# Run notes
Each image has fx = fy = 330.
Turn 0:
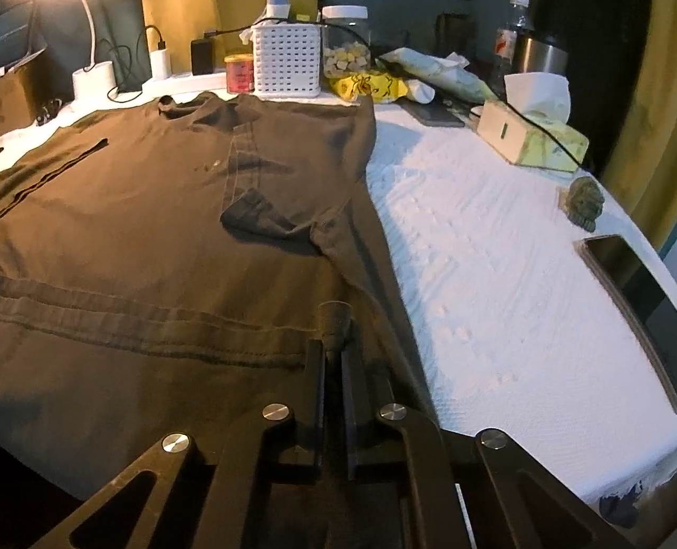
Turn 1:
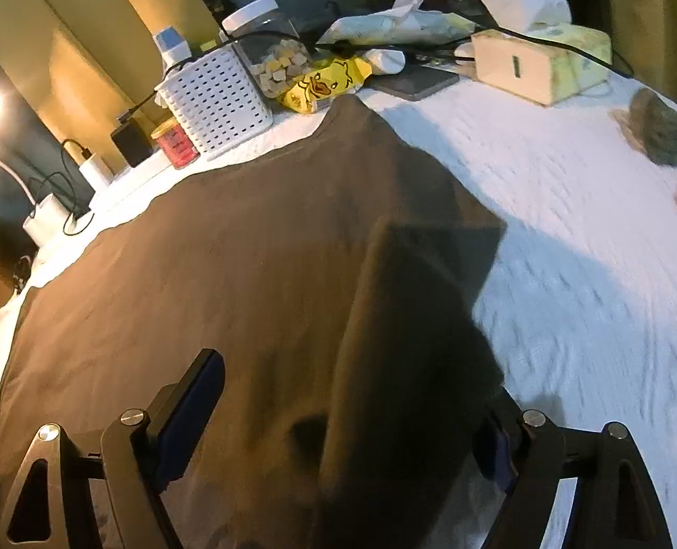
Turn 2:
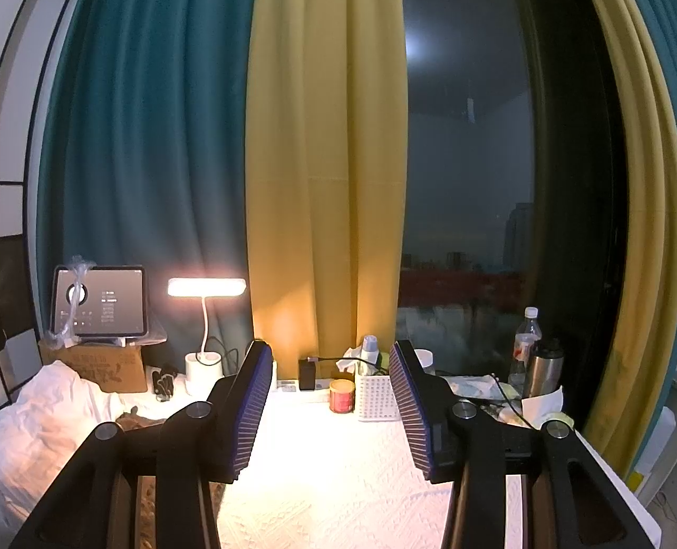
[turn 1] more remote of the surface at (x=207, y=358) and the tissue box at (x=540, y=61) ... the tissue box at (x=540, y=61)
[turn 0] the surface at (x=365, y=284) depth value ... 158 millimeters
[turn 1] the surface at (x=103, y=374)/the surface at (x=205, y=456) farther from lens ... the surface at (x=103, y=374)
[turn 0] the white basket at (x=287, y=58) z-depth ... 371 millimeters
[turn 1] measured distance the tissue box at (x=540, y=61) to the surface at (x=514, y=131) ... 66 millimeters
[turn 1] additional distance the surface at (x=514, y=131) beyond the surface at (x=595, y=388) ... 100 millimeters
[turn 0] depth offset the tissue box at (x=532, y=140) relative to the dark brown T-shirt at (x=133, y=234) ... 85 millimeters
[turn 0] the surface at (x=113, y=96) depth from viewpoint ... 432 millimeters
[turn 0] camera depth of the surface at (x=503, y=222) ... 227 millimeters
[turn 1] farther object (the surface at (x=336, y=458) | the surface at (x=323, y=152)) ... the surface at (x=323, y=152)
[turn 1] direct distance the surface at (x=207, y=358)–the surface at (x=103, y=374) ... 148 millimeters
